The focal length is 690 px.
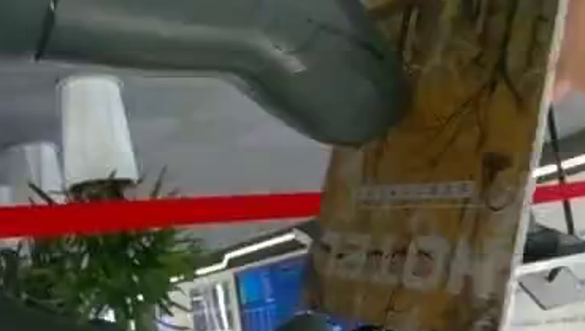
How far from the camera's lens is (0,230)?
3.524ft

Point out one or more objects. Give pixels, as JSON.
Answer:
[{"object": "brown patterned card", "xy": [457, 92]}]

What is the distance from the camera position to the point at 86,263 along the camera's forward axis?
2.869 m

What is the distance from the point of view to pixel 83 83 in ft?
9.414

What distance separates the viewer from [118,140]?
114.22 inches

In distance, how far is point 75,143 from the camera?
2.864 meters

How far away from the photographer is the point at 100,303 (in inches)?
113.38
